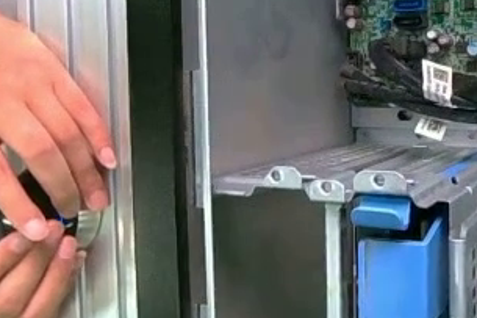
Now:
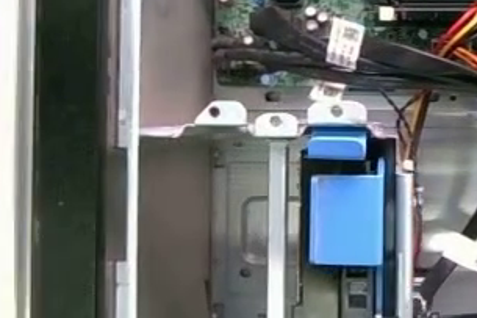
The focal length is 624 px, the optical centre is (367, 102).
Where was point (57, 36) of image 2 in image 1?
[144, 114]
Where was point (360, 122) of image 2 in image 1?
[402, 192]
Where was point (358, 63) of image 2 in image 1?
[454, 101]
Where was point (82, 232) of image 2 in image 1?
[169, 279]
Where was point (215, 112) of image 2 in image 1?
[276, 175]
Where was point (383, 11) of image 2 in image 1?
out of view
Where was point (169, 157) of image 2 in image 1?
hidden
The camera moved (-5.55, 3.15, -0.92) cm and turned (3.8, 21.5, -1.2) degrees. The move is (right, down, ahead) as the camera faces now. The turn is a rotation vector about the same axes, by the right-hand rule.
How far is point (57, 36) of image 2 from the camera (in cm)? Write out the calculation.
In image 1: (144, 114)
Lens distortion: small
Corrected for the turn = (144, 114) rotated by (-3.8, -21.5, 1.2) degrees = (-181, 156)
Disparity in x = -181 − 57 = -238 px
Pixels from centre = -181 − 367 = -548 px
Depth = (focal length × move right − pixels from centre × move ahead) / disparity = (624 × (-5.55) − (-548) × (-0.92)) / (-238) = (-3463.2 − 504.16) / (-238) = -3967.36 / (-238) = 16.7 cm
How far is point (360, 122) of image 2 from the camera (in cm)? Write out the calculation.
In image 1: (402, 192)
Lens distortion: small
Corrected for the turn = (402, 192) rotated by (-3.8, -21.5, 1.2) degrees = (157, 239)
Disparity in x = 157 − 360 = -203 px
Pixels from centre = 157 − 367 = -210 px
Depth = (focal length × move right − pixels from centre × move ahead) / disparity = (624 × (-5.55) − (-210) × (-0.92)) / (-203) = (-3463.2 − 193.2) / (-203) = -3656.4 / (-203) = 18.0 cm
